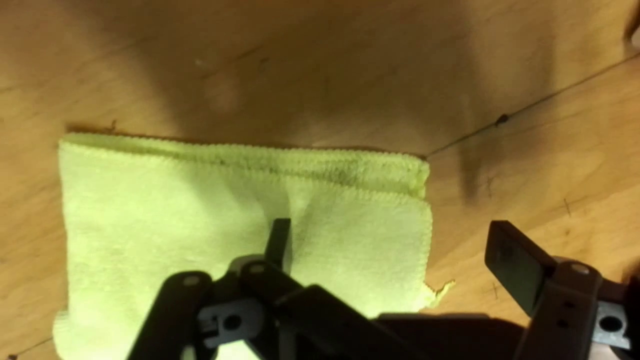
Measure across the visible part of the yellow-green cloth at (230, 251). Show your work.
Physical size ≈ 16.7 cm
Edges: (67, 246), (426, 257)
Size in the image = √((426 − 67)² + (257 − 246)²) = 359 px
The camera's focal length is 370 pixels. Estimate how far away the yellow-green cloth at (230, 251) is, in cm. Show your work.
Depth = focal length × physical size / size in the image = 370 × 16.7 / 359 = 17.2 cm
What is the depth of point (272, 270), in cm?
11.4
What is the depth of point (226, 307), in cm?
11.0
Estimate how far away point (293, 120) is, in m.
0.154
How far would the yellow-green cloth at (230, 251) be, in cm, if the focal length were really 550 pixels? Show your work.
Depth = focal length × physical size / size in the image = 550 × 16.7 / 359 = 25.6 cm
